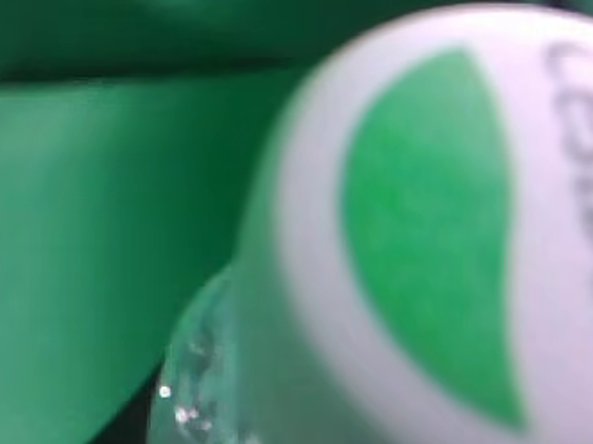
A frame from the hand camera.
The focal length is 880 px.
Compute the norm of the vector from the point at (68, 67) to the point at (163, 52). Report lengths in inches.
2.5
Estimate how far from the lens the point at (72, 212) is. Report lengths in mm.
518
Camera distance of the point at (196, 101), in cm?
59.3
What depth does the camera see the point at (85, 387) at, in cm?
43.0
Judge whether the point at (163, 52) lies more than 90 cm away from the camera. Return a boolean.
false
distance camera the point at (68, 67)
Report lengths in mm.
585
